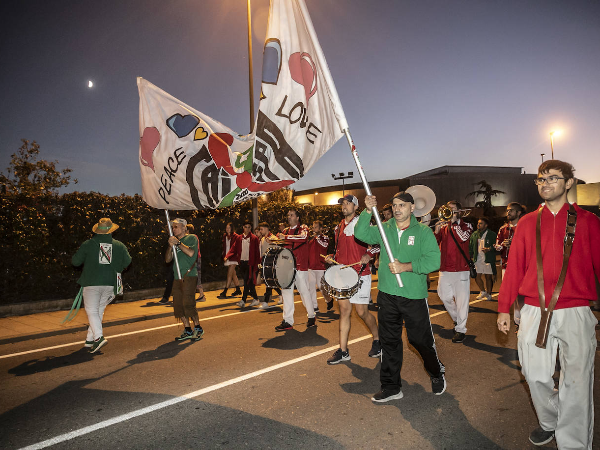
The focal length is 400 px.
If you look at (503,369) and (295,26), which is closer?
(295,26)

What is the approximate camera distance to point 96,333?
20.6 ft

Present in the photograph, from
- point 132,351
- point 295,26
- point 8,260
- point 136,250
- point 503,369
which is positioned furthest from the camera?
point 136,250

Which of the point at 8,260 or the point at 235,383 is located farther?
the point at 8,260

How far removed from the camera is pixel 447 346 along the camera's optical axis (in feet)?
20.4

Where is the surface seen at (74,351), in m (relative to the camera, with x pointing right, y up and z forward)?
(-3.68, -2.06, 6.42)

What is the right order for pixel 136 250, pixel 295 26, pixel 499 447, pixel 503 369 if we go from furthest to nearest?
pixel 136 250 > pixel 503 369 > pixel 295 26 > pixel 499 447

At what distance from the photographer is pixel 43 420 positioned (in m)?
3.83

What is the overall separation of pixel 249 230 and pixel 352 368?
682 cm

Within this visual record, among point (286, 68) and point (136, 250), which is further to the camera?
point (136, 250)

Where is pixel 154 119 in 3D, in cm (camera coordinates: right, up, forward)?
(-216, 156, 587)

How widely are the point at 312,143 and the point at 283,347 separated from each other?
3.42 m

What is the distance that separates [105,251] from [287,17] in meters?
4.65

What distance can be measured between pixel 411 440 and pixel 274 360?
261cm

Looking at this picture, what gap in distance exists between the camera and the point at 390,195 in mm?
46273

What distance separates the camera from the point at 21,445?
11.0 ft

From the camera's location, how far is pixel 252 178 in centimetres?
470

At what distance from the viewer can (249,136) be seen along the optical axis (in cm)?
526

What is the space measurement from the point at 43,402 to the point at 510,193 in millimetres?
56807

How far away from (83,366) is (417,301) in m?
4.72

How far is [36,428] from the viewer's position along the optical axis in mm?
3658

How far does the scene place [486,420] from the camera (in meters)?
3.67

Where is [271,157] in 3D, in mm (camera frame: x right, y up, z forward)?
(-330, 759, 4502)
